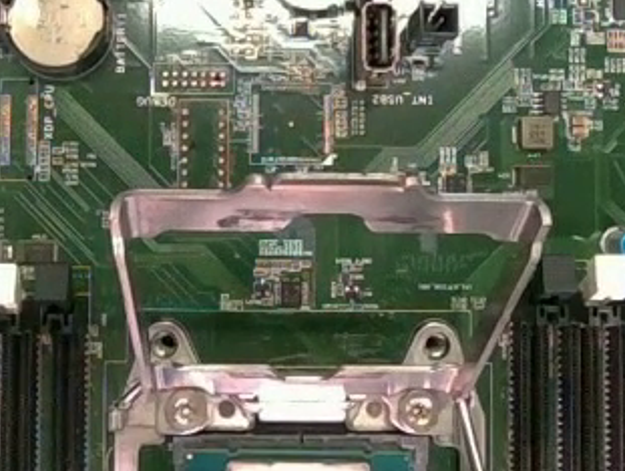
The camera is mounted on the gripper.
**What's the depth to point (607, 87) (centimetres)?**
approx. 17.3 centimetres

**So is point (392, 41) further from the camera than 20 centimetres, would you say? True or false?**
false

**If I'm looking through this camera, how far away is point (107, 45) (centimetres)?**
approx. 16.3 centimetres

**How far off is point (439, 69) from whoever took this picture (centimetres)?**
approx. 17.0 centimetres

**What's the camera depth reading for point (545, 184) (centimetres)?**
approx. 17.1 centimetres

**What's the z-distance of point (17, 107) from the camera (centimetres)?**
approx. 16.2 centimetres

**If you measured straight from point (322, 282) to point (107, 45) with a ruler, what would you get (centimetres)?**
approx. 6.7 centimetres

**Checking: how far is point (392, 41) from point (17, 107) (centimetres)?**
approx. 7.9 centimetres

